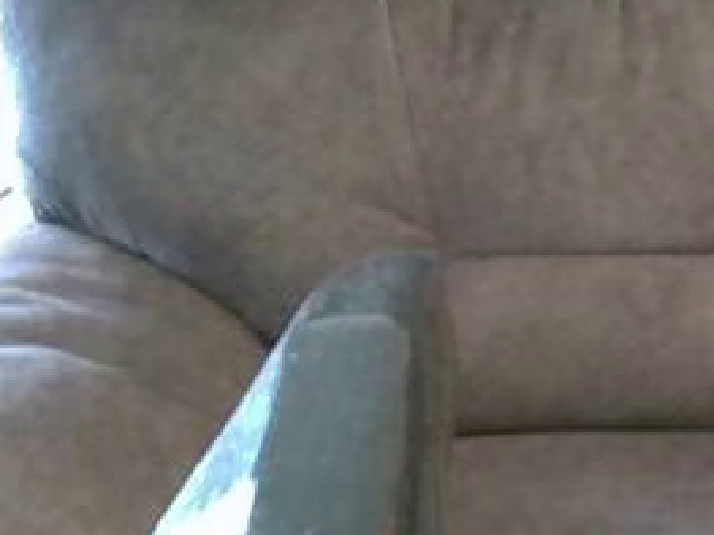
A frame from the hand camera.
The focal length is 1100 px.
0.31 m: is the spot at <652, 463> farther than that from the camera? Write 1 for yes and 0 for no.
Answer: 1
The spot at <620, 433> vs the spot at <318, 351>: is the first one farther from the camera? Write 1 for yes and 0 for no.
Answer: 1
Can you estimate how far the spot at <199, 150> is from the spot at <61, 50>?
Answer: 0.113 m
Range to the spot at <261, 128>?
Answer: 0.701 m
what is distance of the spot at <533, 180> to the camera
Answer: 0.689 m
Give me the range from the camera to the spot at <199, 150>.
Answer: 0.707 m
